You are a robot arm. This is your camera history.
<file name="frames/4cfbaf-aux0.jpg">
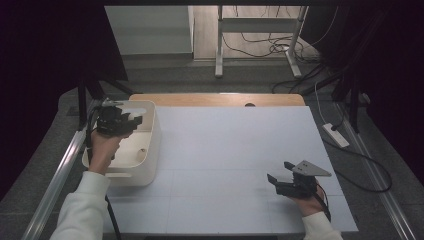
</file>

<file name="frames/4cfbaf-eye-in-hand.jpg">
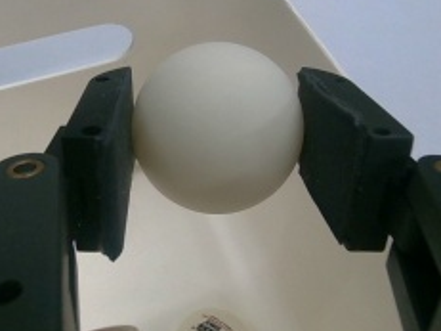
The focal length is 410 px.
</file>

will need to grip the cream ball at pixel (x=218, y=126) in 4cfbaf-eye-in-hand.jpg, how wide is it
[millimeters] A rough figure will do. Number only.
43

